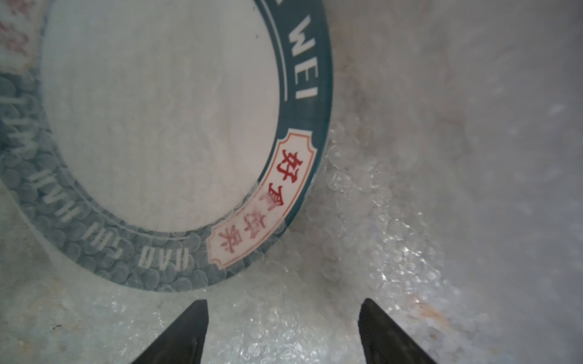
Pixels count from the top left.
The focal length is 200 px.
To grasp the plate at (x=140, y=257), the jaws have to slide left.
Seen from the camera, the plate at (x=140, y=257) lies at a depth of 117 mm.
